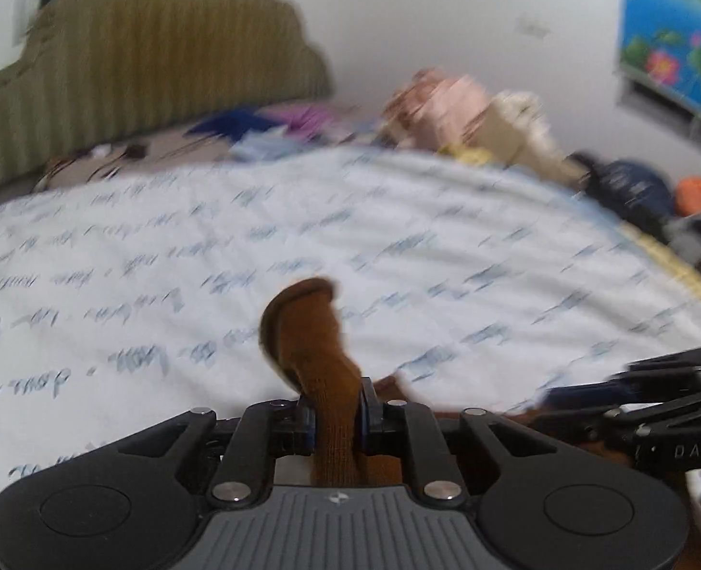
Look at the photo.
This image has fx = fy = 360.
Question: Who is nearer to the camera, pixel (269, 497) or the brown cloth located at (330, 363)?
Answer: Looks like pixel (269, 497).

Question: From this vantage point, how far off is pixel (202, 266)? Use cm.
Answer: It's about 28.2 centimetres away.

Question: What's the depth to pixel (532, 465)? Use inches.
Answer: I'd estimate 2.4 inches.

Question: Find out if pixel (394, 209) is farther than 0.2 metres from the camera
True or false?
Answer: True

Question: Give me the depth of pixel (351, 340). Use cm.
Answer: 23.8 centimetres.

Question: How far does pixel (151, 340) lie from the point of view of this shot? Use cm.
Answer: Around 20.9 centimetres.

